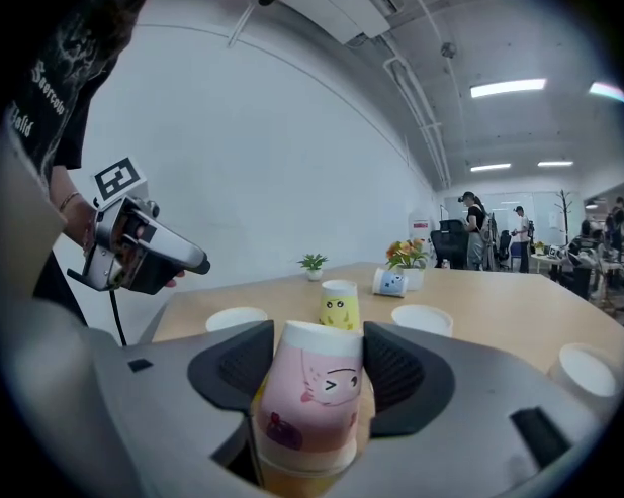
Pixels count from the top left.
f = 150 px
depth order the spot at pixel (x=317, y=265) vs the spot at pixel (x=387, y=357) - farther:
the spot at pixel (x=317, y=265)
depth order the spot at pixel (x=317, y=319) vs the spot at pixel (x=211, y=194) - farther:
the spot at pixel (x=211, y=194)
depth order the spot at pixel (x=225, y=264) vs the spot at pixel (x=438, y=209) - farther:
the spot at pixel (x=438, y=209)
the spot at pixel (x=447, y=194) camera distance:
3622 mm
